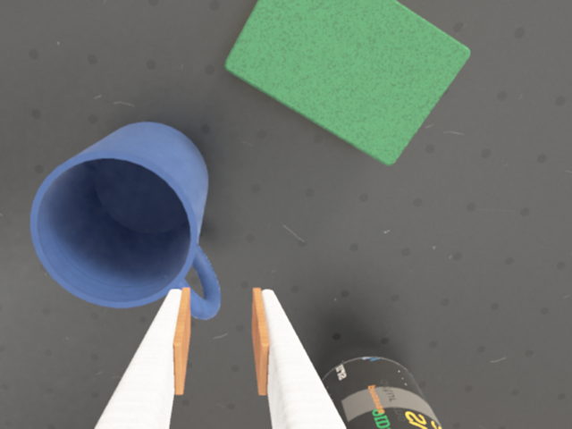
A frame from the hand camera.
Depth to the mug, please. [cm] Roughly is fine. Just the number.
29
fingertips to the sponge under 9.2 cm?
No
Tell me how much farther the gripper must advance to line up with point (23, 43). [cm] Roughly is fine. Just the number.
16
